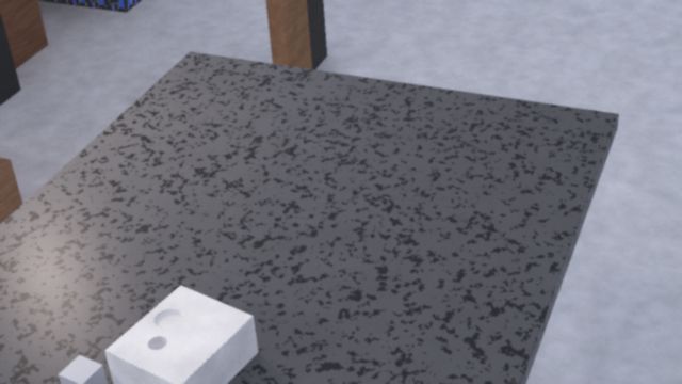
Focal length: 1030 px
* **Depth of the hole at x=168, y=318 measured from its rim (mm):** 4 millimetres
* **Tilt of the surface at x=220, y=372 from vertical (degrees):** 0°
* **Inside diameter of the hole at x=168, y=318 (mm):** 33 millimetres
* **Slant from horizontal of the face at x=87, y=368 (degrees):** 1°
